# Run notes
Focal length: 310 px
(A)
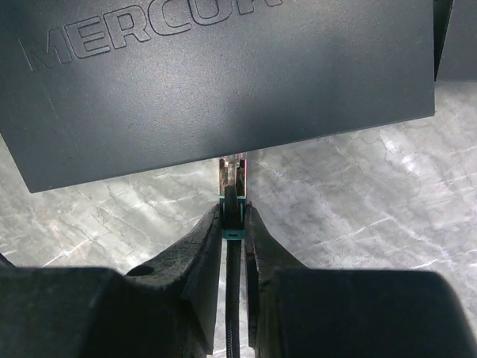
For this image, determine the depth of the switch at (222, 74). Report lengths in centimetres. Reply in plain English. I'd say 10.5 centimeters.
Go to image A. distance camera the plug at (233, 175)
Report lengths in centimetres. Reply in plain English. That's 13.9 centimeters.
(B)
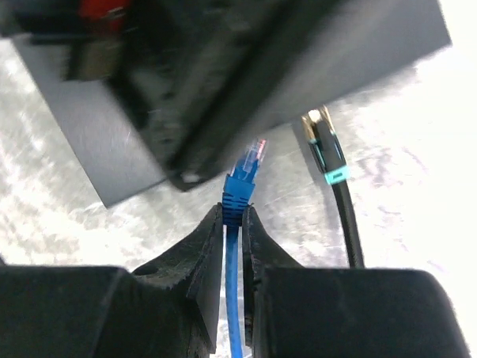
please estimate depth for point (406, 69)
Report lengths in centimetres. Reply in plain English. Roughly 14.8 centimeters.
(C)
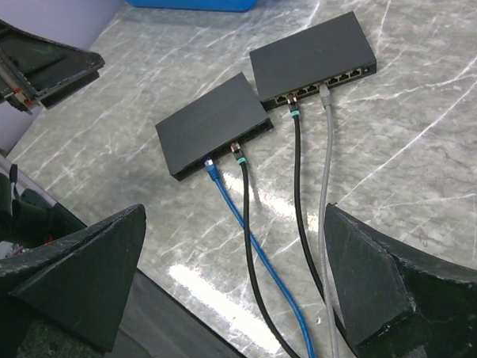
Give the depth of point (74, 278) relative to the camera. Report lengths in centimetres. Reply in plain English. I'd estimate 9.0 centimeters.
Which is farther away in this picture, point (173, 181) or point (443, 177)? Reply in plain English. The farther one is point (173, 181).
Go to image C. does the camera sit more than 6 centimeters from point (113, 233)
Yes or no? yes
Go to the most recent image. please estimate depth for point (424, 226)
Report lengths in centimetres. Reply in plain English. About 32.0 centimeters from the camera.
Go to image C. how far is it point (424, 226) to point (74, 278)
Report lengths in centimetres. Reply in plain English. They're about 33.4 centimeters apart.
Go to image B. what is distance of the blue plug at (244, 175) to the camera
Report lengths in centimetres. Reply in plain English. I'd estimate 13.7 centimeters.
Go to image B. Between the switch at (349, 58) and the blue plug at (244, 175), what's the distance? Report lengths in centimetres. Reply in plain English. About 6.5 centimeters.
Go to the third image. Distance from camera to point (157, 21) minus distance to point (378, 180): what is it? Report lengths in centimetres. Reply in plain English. That's about 28.6 centimeters.
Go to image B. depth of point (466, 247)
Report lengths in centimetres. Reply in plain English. Depth: 16.9 centimeters.
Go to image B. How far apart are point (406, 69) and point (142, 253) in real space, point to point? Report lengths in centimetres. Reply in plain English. Approximately 16.5 centimeters.
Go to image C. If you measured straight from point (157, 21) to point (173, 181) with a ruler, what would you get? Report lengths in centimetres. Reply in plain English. 38.4 centimeters
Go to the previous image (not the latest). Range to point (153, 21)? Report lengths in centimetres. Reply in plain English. About 5.1 centimeters from the camera.
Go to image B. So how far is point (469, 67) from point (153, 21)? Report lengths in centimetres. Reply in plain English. Just about 16.3 centimeters.
